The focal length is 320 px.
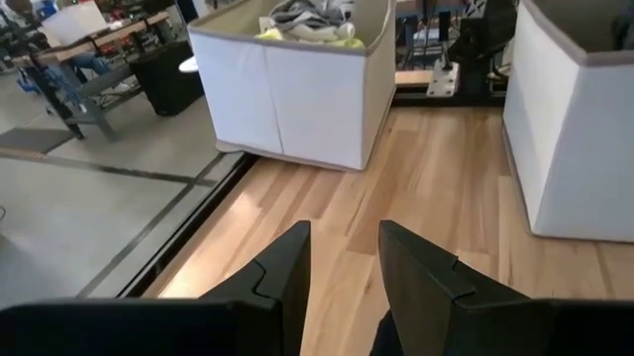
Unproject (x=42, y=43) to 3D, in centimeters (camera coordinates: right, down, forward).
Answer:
(-234.0, -116.5, 268.0)

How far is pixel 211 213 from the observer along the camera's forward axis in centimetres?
51.7

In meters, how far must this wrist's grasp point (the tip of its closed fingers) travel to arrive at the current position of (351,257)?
0.30

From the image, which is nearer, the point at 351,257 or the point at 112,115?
the point at 351,257

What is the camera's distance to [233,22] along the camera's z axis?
57.4 centimetres

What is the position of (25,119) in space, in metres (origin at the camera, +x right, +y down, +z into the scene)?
(-3.766, -0.790, 4.062)

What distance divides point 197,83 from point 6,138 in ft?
7.80

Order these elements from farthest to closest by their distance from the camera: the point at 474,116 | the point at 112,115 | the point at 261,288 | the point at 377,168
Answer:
the point at 112,115 → the point at 474,116 → the point at 377,168 → the point at 261,288

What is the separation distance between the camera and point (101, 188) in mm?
2485

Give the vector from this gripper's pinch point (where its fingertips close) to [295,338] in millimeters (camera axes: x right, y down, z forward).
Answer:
(-16, 19, -32)

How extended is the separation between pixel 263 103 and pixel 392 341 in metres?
0.37

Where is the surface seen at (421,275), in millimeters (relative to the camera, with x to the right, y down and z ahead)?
(23, 21, 72)

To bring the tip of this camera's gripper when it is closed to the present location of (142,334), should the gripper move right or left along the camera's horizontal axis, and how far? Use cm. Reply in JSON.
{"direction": "left", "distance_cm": 3.0}

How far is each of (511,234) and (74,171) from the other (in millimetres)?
3422

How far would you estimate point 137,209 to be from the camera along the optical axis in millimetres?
2169

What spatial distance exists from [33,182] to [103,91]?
1.06 m

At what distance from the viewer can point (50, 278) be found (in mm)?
1795

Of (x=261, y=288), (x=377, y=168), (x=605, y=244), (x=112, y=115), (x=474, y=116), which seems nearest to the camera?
(x=261, y=288)

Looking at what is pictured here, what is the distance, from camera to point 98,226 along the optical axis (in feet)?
6.86

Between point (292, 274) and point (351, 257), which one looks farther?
point (351, 257)

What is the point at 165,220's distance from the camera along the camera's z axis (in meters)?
2.00

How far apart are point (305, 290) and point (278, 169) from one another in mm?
496

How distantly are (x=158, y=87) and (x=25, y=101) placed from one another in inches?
110.17

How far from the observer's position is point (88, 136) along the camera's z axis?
338.8 cm

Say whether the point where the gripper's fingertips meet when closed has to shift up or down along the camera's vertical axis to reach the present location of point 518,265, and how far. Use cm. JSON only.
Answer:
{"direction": "down", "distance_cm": 7.2}

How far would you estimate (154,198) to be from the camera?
2227 millimetres

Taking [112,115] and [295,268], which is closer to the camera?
[295,268]
